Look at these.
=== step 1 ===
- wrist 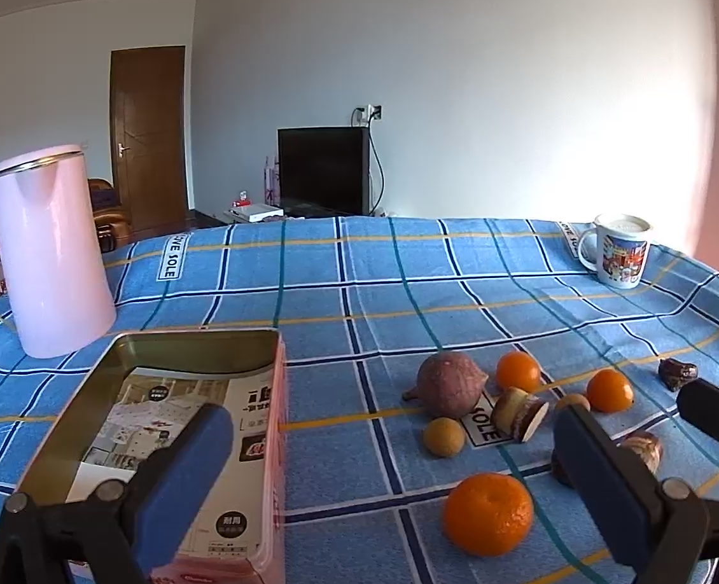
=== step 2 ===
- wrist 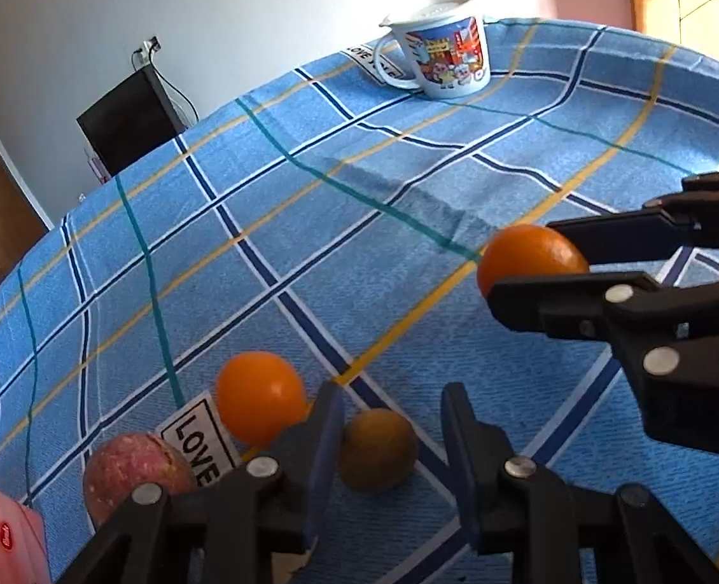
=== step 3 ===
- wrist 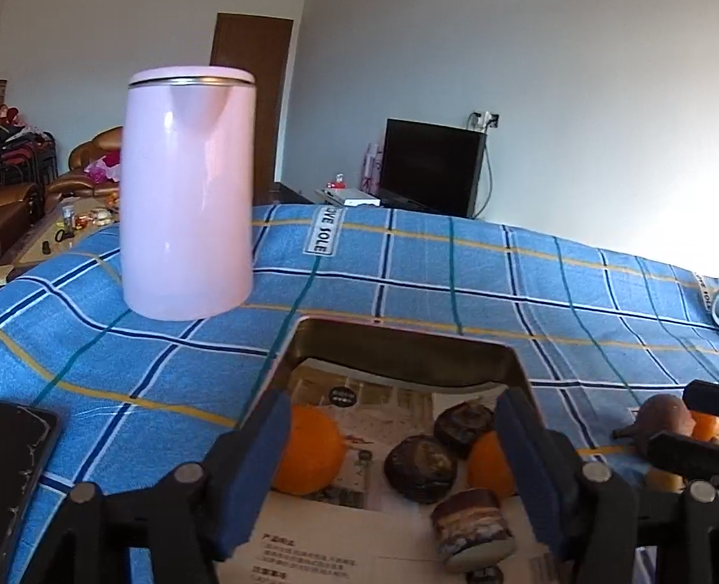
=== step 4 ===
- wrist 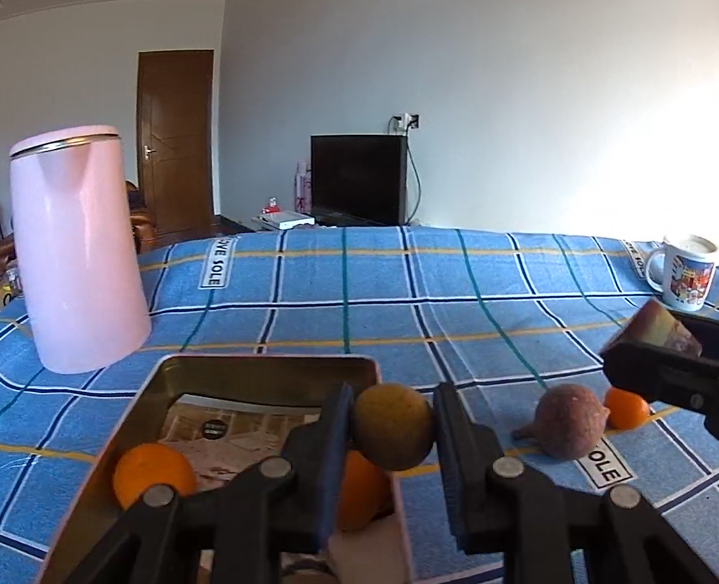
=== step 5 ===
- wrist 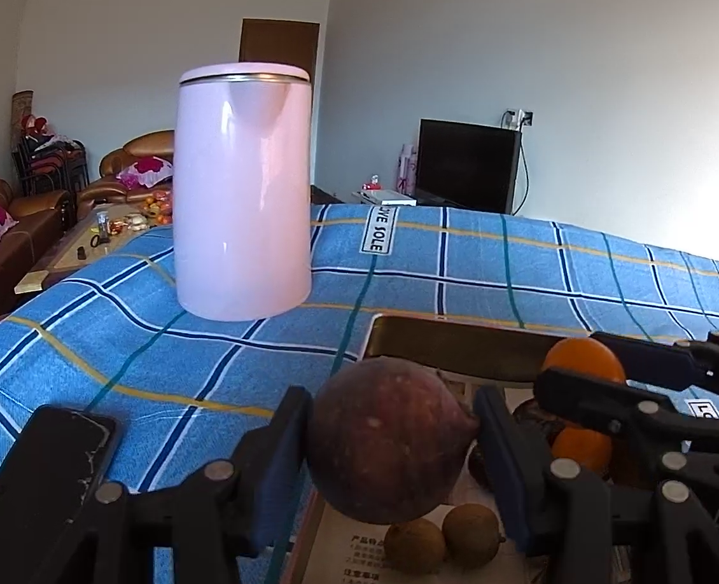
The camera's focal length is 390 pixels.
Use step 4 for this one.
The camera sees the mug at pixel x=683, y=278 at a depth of forty-one centimetres.
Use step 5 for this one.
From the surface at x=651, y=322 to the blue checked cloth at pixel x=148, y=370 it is fifty-one centimetres.
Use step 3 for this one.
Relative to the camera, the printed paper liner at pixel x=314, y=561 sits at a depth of fourteen centimetres.
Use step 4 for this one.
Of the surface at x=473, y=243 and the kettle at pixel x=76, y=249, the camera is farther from the surface at x=473, y=243.
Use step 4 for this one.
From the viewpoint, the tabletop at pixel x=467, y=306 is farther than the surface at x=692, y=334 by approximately thirty-one centimetres.
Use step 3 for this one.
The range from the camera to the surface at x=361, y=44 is two hundred sixty-one centimetres.
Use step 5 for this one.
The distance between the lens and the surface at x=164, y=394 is twenty-three centimetres.
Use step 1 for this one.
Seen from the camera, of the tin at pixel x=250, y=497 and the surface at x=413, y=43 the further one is the surface at x=413, y=43.
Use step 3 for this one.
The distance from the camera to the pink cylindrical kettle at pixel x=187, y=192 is twenty-nine centimetres.
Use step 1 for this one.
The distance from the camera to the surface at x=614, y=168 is one hundred three centimetres.
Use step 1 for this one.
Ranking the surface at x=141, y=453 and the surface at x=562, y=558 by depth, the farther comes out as the surface at x=141, y=453.
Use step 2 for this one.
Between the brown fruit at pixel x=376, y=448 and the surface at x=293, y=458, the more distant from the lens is the brown fruit at pixel x=376, y=448.
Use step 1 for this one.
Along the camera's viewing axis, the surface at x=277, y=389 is twenty-four centimetres out.
